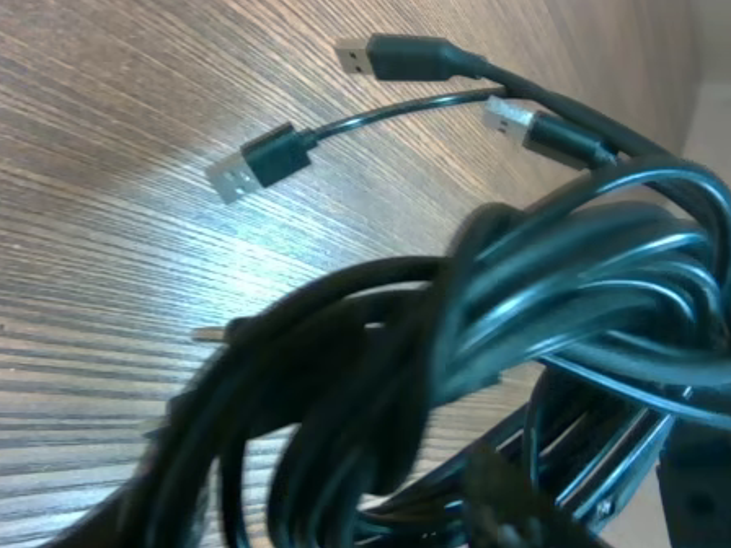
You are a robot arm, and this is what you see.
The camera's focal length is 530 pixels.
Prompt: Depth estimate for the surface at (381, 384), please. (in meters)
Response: 0.080 m

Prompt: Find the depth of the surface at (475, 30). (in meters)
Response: 0.318 m

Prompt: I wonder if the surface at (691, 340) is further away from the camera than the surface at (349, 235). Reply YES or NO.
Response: NO

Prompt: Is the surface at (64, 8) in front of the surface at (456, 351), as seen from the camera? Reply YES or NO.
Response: NO

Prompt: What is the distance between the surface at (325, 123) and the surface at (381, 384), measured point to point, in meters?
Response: 0.184 m

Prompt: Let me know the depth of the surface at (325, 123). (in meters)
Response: 0.242 m

